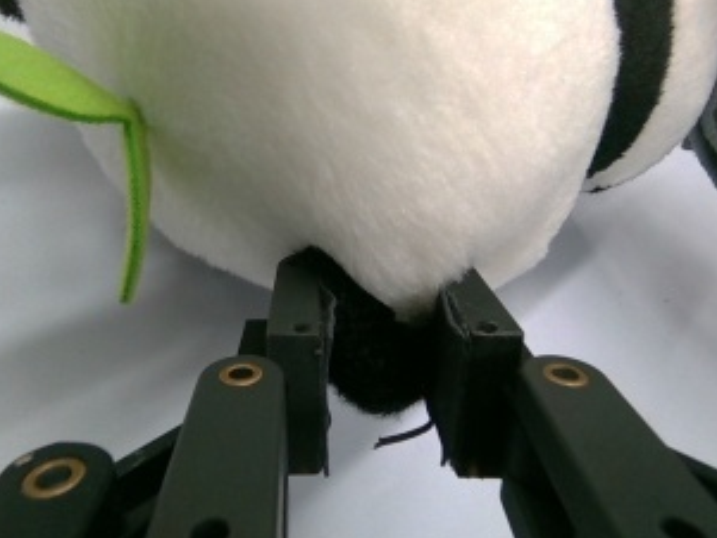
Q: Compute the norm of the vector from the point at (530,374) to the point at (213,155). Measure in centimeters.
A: 6.0 cm
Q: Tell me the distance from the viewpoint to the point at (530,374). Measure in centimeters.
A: 7.1 cm
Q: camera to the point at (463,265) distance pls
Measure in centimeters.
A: 9.1 cm
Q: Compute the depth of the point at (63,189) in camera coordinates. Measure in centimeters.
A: 14.1 cm
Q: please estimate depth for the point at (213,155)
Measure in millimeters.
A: 87 mm
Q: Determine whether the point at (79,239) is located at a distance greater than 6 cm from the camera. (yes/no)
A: yes
